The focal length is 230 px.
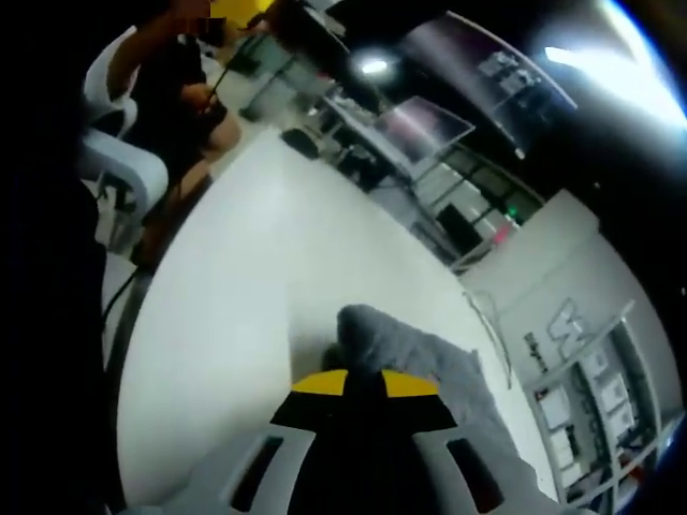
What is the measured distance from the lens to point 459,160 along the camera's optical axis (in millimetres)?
4188

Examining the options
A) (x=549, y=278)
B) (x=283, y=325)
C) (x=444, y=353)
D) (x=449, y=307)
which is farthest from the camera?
(x=549, y=278)

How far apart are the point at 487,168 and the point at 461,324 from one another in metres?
4.426

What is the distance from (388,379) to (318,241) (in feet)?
0.600

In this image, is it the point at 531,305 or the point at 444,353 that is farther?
the point at 531,305

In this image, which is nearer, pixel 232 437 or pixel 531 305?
pixel 232 437

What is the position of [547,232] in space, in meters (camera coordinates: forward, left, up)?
(2.051, -2.332, 0.433)

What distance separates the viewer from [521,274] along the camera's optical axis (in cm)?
218.5

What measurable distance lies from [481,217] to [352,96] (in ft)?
13.129

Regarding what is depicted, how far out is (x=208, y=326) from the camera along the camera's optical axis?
0.331 ft

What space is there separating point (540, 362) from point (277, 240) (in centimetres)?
281.5

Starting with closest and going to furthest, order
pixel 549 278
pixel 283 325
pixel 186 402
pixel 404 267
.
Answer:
pixel 186 402 → pixel 283 325 → pixel 404 267 → pixel 549 278

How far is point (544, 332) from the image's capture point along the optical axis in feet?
6.064

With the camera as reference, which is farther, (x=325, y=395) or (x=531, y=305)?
(x=531, y=305)

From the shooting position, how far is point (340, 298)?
0.693 ft

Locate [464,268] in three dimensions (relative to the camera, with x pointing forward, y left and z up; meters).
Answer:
(2.710, -1.369, -0.015)

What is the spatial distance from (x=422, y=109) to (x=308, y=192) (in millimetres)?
606

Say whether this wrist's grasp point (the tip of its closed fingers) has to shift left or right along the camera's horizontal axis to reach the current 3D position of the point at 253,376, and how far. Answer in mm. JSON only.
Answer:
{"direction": "left", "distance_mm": 67}

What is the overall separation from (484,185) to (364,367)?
4.536 meters

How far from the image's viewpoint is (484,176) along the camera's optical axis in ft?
12.020

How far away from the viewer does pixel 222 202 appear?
0.551ft

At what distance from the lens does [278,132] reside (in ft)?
1.397

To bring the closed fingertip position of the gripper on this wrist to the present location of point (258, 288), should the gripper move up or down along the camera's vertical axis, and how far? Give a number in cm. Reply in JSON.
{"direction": "up", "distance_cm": 4.1}

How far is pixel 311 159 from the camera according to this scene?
0.455 metres

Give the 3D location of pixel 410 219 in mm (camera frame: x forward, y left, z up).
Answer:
(2249, -540, 491)

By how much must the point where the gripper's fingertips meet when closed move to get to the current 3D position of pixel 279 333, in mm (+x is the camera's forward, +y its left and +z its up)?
(8, 61, 13)

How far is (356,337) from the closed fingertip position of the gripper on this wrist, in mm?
22
